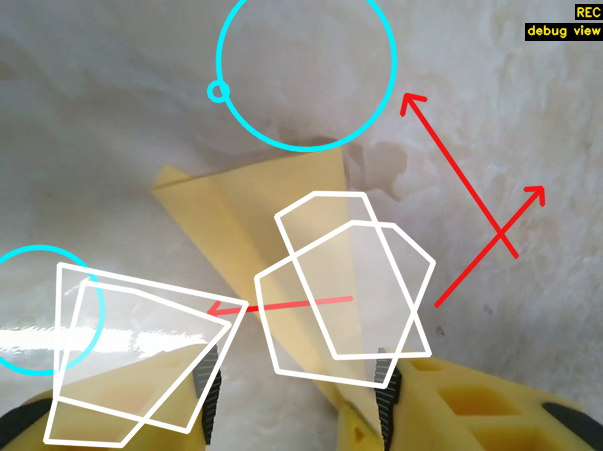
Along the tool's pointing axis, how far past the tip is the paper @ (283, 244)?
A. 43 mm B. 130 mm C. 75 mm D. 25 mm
C
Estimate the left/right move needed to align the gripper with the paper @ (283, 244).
left 7 mm
